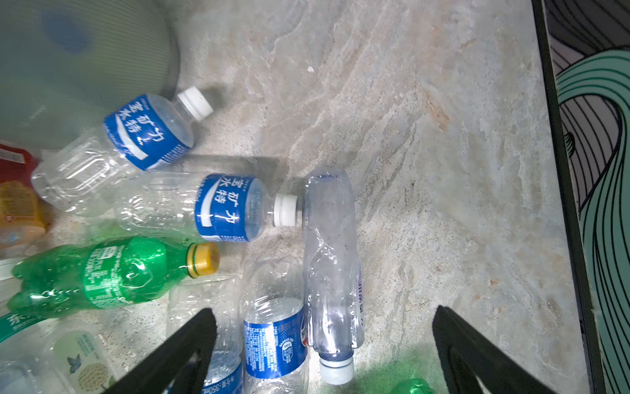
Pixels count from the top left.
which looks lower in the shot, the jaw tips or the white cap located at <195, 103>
The jaw tips
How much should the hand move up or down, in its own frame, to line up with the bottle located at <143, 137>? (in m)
0.04 meters up
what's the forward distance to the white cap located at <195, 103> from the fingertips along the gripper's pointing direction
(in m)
Roughly 0.19 meters
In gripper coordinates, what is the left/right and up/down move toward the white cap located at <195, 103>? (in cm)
13 centimeters to the left, then 6 centimeters up
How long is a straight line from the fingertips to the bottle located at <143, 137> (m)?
Roughly 0.23 meters
